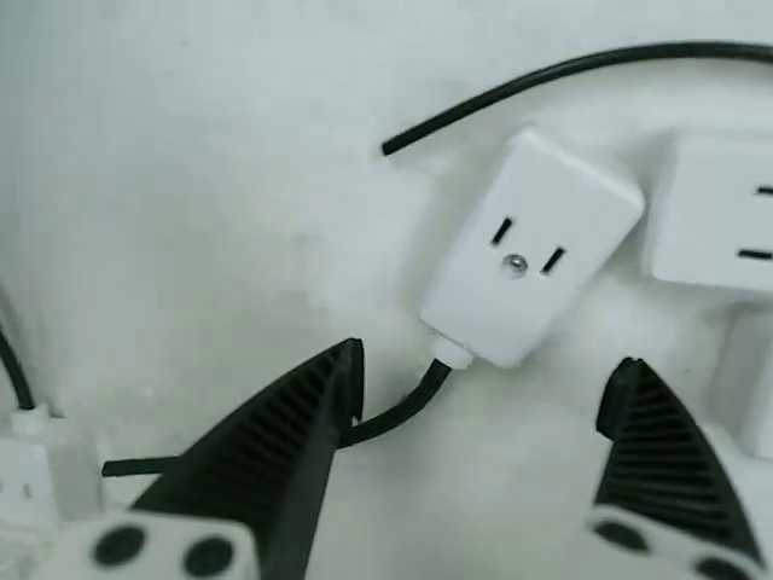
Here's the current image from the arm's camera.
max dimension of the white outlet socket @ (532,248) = 2.1 inches
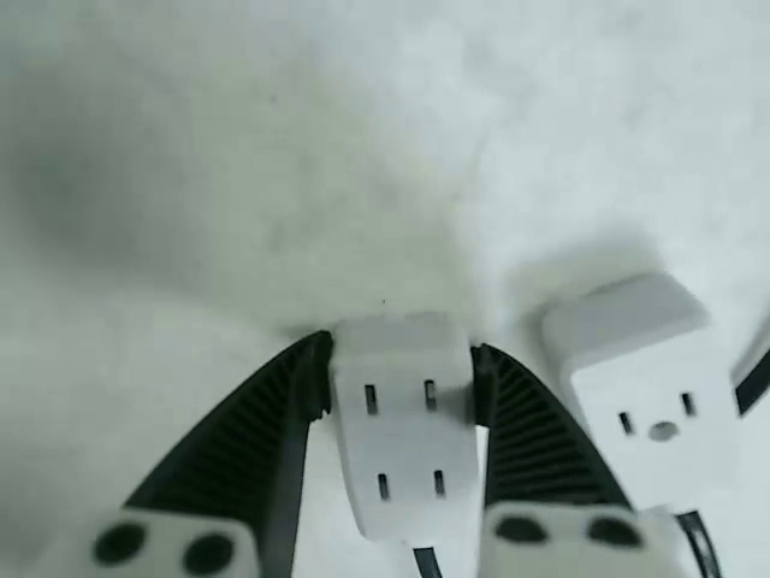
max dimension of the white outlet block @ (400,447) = 2.2 inches
